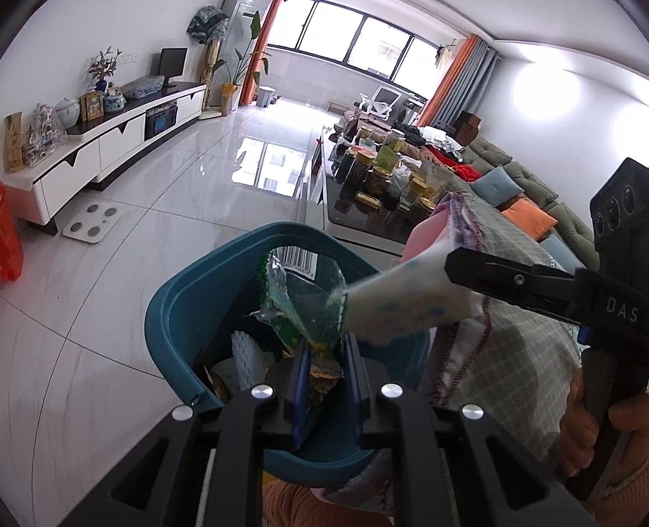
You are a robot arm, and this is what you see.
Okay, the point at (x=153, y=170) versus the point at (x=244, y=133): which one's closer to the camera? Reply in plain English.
The point at (x=153, y=170) is closest.
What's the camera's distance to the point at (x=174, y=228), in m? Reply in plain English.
About 1.09 meters.
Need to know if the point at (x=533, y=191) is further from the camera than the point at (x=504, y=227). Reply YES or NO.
YES
